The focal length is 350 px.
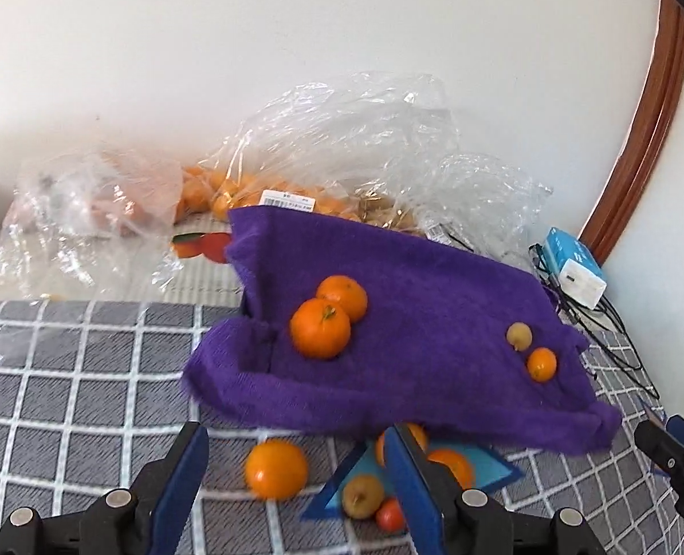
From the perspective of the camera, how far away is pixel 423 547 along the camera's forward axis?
6.4 cm

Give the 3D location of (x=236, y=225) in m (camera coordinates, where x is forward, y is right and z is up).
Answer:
(0.311, -0.095, 0.050)

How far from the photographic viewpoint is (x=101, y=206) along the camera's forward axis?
248mm

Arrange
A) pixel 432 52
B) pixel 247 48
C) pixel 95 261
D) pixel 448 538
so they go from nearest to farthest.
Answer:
pixel 448 538, pixel 95 261, pixel 247 48, pixel 432 52

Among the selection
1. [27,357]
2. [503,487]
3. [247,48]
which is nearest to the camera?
[27,357]

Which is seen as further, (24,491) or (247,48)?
(247,48)

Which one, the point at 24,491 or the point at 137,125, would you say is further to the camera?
the point at 137,125

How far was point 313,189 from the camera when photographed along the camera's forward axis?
1.245ft

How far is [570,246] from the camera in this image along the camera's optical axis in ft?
1.670

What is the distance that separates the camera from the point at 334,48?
0.361 meters

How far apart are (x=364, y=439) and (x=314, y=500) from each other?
53mm

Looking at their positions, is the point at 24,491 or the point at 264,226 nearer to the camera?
the point at 24,491

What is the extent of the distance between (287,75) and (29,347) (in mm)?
383

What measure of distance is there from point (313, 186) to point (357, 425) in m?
0.267

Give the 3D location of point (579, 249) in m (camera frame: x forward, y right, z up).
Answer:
(0.513, 0.413, 0.068)

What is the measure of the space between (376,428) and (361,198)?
288 mm

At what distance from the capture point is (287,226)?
33.1cm

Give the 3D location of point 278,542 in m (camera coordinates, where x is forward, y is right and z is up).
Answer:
(0.144, -0.030, -0.137)

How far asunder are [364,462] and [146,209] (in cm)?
25.9

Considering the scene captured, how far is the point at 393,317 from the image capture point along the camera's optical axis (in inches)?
11.98

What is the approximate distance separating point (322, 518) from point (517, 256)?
456 millimetres

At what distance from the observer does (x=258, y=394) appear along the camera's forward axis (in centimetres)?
18.1

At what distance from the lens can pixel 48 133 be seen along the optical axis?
0.311 meters
